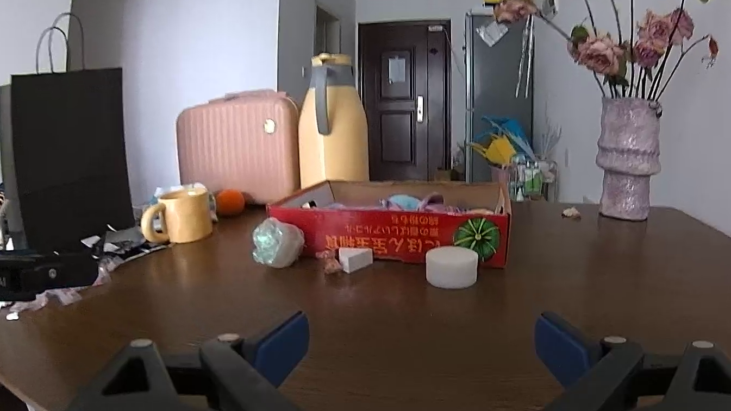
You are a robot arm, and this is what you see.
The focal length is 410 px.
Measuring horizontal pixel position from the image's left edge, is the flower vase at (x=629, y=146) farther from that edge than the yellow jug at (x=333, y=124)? Yes.
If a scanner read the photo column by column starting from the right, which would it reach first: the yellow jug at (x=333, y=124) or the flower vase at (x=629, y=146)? The flower vase.
